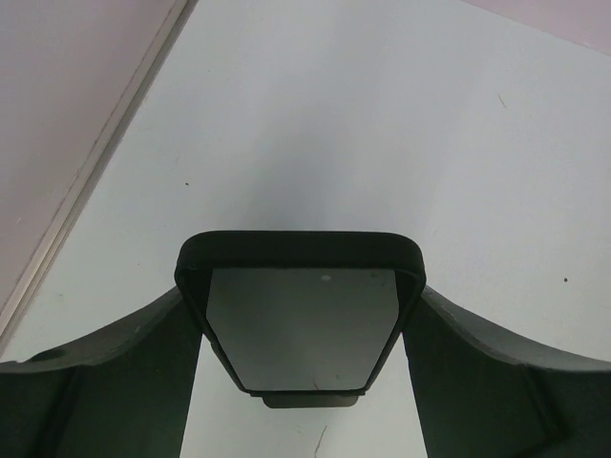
For the black phone seen at (301, 330) and the small dark lip seen at (313, 402), which is farther from the camera? Reply in plain English.
=> The small dark lip is the more distant one.
What distance separates the surface at (32, 193) from the camera? Reply in plain English.
=> I'd say 12.0 inches.
Determine whether the surface at (419, 393) is positioned at a distance of less than 10 inches from the camera.
=> yes
